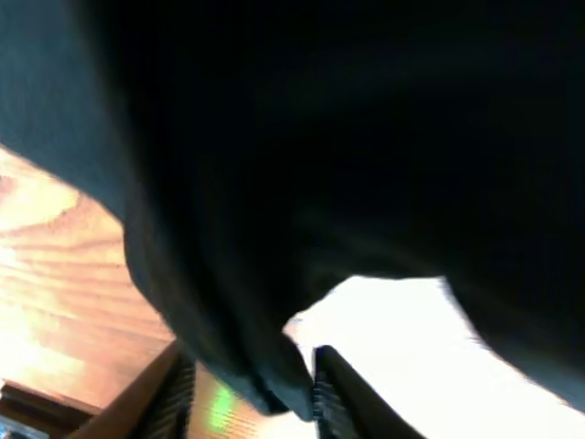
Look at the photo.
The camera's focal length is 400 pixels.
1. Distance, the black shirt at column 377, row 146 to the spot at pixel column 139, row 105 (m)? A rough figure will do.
0.05
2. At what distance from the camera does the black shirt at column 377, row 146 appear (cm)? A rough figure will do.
8
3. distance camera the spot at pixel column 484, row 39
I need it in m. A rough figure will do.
0.07
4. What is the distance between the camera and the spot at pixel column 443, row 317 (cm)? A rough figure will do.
11
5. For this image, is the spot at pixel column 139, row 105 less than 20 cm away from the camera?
yes
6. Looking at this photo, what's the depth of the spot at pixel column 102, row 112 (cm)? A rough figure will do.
9
